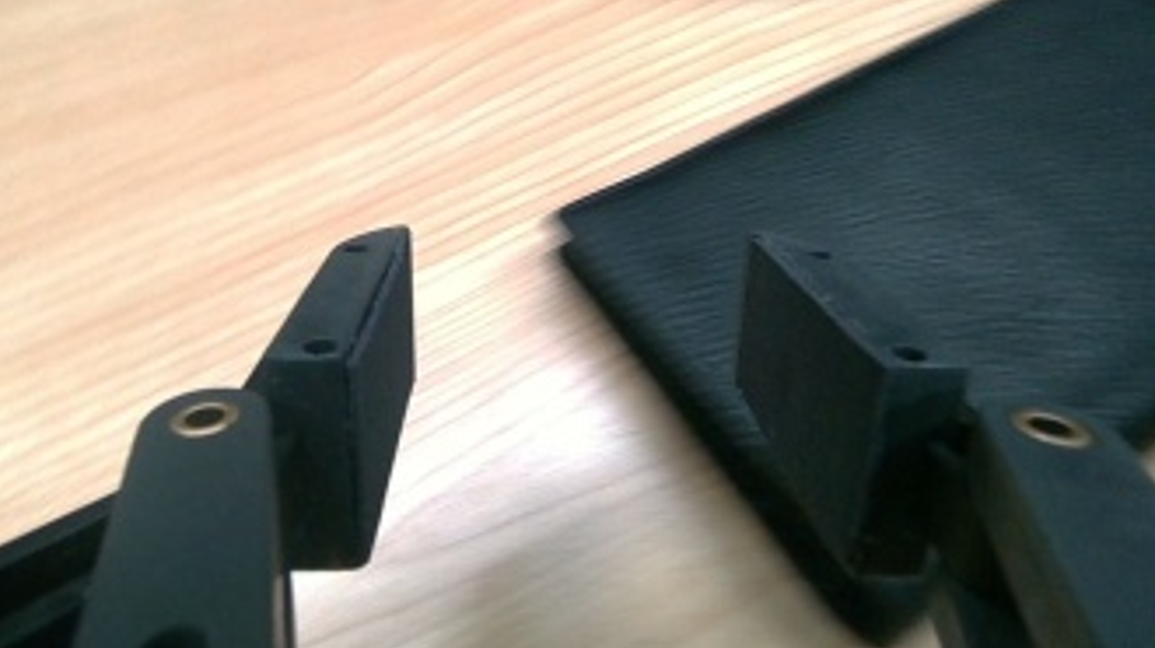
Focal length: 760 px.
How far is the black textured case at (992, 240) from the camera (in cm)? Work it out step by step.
Physical span ≈ 9.7 cm
Edge pixels: (866, 66), (1140, 443)
Apparent span = √((1140 − 866)² + (443 − 66)²) = 466 px
Depth = focal length × physical span / apparent span = 760 × 9.7 / 466 = 15.8 cm
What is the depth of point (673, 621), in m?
0.118
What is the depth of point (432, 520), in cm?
13.2
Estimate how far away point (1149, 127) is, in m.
0.161
